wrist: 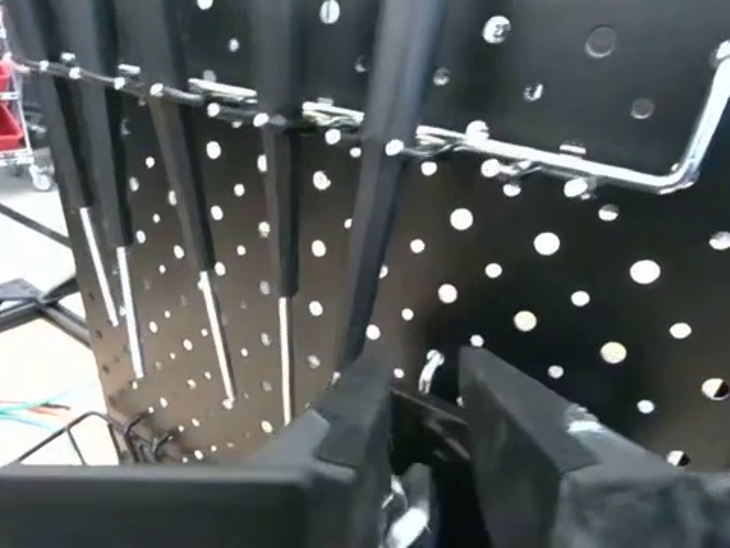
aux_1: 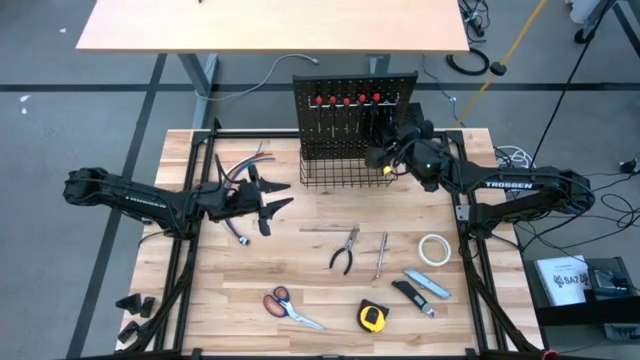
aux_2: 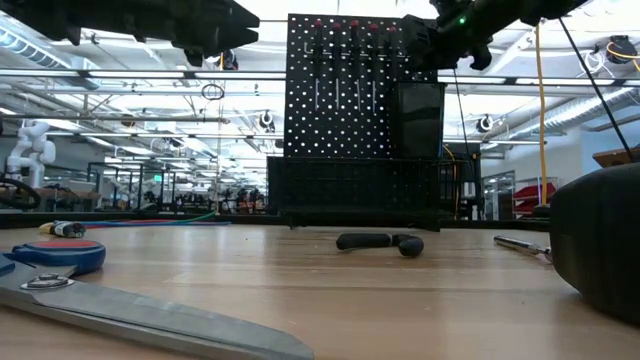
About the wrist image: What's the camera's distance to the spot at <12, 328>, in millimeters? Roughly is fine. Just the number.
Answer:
583
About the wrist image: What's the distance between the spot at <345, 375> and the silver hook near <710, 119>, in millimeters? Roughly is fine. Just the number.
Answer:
94
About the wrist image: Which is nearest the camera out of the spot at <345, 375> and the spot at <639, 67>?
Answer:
spot at <345, 375>
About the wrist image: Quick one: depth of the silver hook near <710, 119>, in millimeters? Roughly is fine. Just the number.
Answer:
102
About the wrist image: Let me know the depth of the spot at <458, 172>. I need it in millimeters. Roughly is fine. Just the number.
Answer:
141
